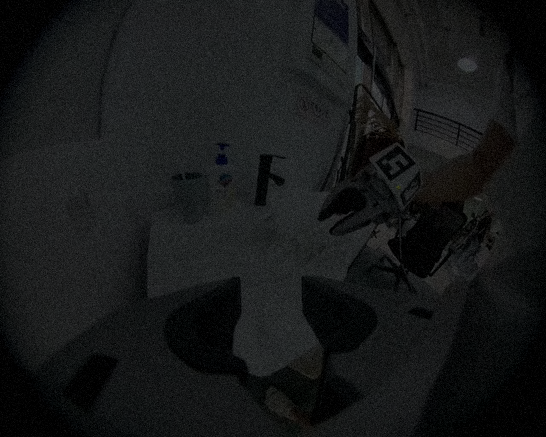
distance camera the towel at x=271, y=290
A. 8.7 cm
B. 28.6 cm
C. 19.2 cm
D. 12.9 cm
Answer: C
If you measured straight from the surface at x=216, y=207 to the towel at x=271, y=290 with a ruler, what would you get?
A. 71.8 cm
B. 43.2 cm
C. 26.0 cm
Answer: C
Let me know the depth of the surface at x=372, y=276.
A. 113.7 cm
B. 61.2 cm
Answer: A
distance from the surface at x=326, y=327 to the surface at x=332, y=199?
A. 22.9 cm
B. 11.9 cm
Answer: A
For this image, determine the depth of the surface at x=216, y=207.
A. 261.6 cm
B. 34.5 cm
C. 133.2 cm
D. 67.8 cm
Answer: B
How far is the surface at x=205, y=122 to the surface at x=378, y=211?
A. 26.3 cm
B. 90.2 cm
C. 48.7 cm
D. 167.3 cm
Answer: C
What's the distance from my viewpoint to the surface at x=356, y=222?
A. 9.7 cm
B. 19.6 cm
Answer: B
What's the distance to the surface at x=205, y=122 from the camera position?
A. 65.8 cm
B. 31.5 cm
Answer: B
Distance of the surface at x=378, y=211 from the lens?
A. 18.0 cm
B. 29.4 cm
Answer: A
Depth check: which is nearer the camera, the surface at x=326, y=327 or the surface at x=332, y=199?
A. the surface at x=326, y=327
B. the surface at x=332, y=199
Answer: A
